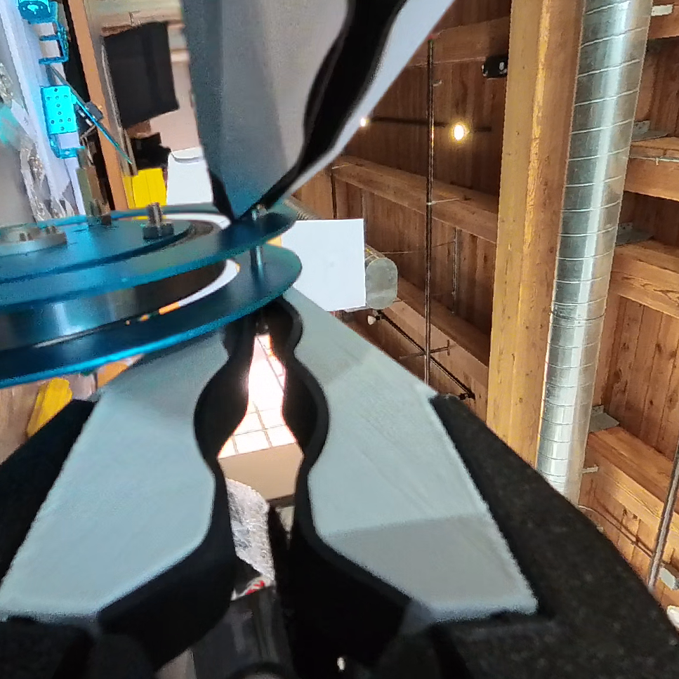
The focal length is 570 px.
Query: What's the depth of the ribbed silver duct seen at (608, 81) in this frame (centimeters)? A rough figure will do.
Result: about 267 cm
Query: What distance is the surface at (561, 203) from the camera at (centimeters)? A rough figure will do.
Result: about 332 cm
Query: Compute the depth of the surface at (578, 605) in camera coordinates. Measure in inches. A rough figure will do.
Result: about 3 in
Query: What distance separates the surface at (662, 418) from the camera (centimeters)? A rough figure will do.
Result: about 361 cm
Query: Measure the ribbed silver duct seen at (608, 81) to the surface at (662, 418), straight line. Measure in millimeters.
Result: about 1989 mm
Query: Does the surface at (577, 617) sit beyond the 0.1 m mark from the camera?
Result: no
